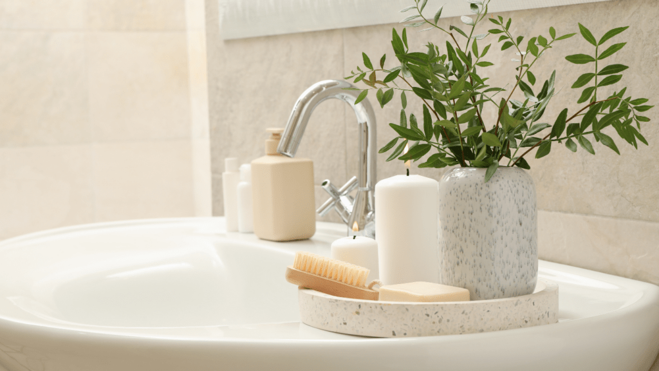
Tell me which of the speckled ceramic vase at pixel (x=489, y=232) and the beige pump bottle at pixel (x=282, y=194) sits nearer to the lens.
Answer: the speckled ceramic vase
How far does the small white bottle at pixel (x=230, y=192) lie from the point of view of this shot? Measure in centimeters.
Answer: 153.6 centimeters
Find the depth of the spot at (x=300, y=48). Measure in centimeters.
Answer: 158.6 centimeters
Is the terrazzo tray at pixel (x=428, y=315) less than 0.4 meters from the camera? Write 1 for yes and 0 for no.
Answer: 0
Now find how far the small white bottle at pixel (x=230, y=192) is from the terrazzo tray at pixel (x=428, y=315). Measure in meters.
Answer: 0.681 meters
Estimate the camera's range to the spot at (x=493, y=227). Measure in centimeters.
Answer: 94.7 centimeters
